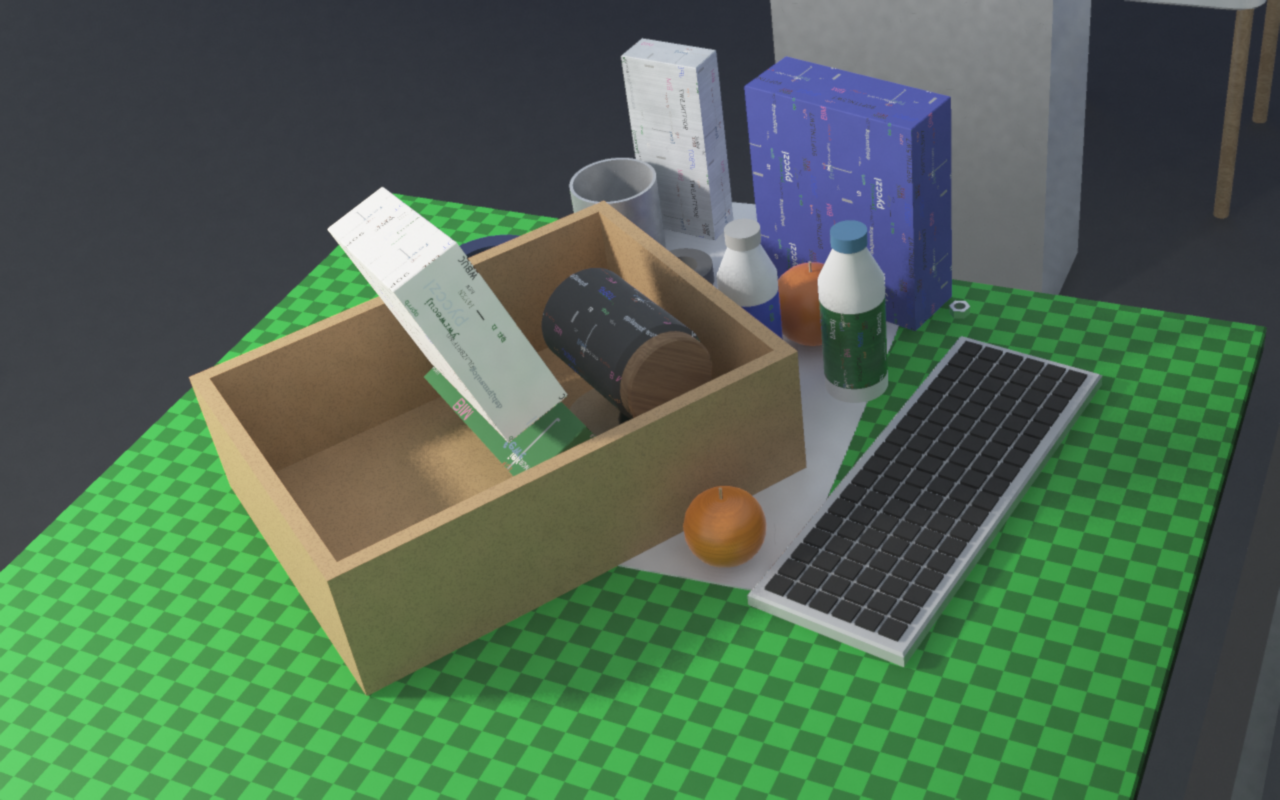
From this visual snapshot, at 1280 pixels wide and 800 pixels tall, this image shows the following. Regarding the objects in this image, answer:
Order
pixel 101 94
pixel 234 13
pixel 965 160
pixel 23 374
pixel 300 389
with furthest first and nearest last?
pixel 234 13 > pixel 101 94 > pixel 23 374 > pixel 965 160 > pixel 300 389

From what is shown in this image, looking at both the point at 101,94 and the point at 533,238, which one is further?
the point at 101,94

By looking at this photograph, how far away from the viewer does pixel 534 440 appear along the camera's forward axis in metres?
1.26

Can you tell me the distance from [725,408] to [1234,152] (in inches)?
82.41

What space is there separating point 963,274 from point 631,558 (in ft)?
5.65

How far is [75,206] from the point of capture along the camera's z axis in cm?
367.5

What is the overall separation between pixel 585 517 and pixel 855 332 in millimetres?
289

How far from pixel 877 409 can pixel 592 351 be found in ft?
0.85

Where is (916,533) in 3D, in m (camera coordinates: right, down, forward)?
(0.211, 0.102, 1.213)

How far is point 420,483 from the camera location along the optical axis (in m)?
1.35

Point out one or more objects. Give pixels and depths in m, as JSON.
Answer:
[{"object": "keyboard", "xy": [926, 499], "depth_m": 1.240}, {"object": "nut", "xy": [959, 309], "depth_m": 1.442}]

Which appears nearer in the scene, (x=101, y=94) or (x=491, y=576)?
(x=491, y=576)

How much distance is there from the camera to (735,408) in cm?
123.1

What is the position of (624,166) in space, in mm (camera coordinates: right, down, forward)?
(-15, -231, 1575)

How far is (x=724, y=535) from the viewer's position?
1193 mm

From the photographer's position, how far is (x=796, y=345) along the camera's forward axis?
1.44m

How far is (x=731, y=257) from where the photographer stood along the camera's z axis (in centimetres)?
132.9

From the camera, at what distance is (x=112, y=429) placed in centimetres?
297.7
